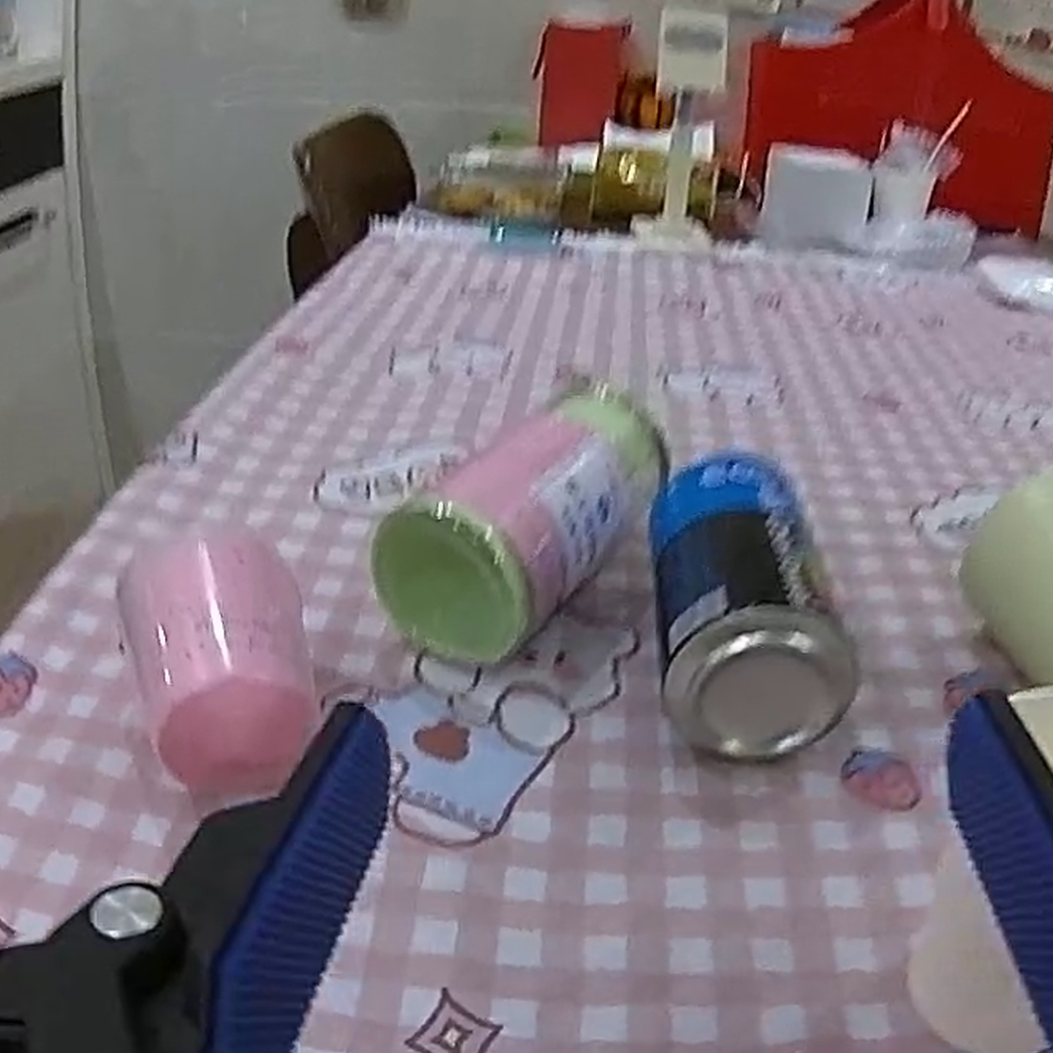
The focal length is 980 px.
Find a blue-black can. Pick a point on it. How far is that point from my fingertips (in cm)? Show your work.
Where the fingertips would meet: at (661, 715), depth ≈ 13.1 cm
Blue-black can: at (748, 634), depth ≈ 30.3 cm
Ahead = object depth - fingertip depth = 30.3 - 13.1 = 17.2 cm
Right of the fingertips ≈ 2.7 cm
Down from the fingertips ≈ 2.0 cm
Distance = √(ahead² + right² + down²) = √(17.2² + 2.7² + 2.0²) = 17.5 cm
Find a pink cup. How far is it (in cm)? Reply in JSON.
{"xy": [210, 613], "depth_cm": 28.1}
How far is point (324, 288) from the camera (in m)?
0.741
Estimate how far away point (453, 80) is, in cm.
133.8
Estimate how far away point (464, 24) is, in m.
1.302
